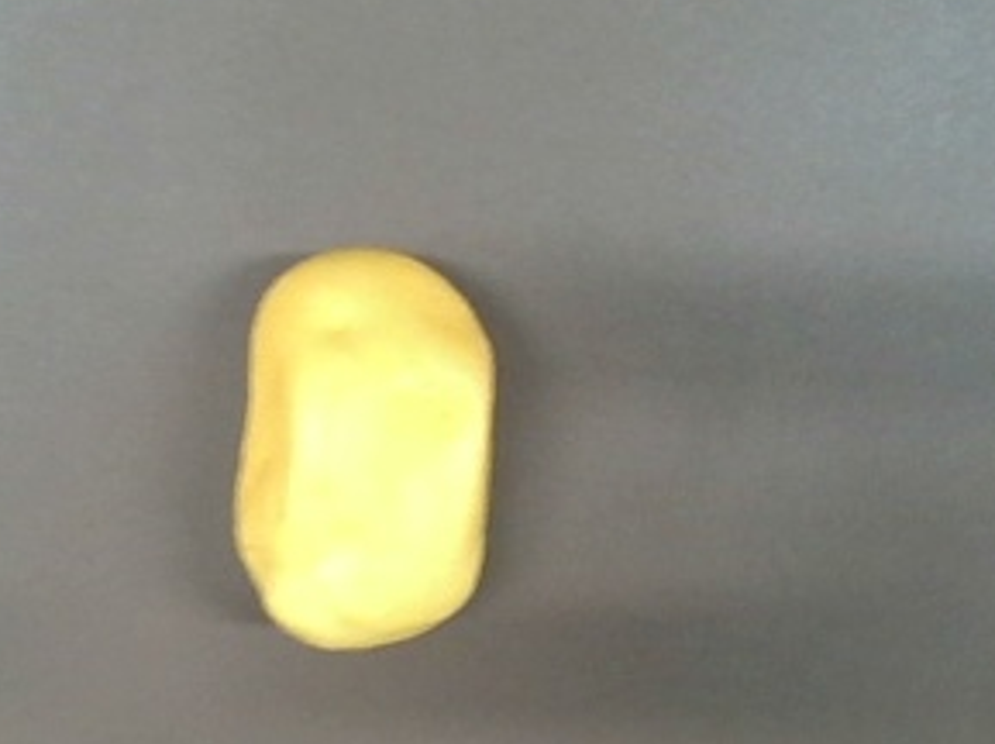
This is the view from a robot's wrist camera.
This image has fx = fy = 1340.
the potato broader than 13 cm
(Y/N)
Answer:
N.
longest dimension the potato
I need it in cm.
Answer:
8.8 cm.
